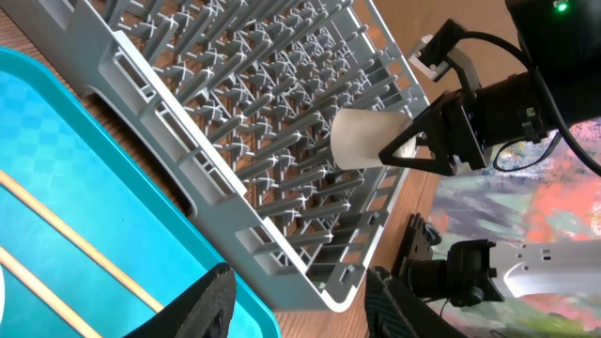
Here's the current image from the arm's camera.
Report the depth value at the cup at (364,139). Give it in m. 0.353 meters.
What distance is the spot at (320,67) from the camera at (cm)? 53.8 centimeters.
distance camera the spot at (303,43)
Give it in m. 0.525 meters.
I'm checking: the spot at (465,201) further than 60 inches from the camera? No.
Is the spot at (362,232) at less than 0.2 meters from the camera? No.
